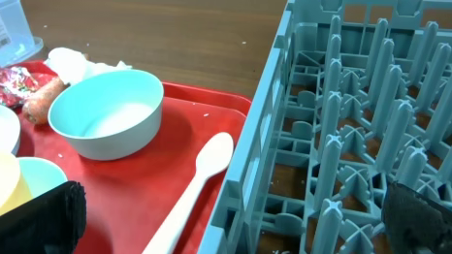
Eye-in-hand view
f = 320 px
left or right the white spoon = left
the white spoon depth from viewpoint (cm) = 30.9
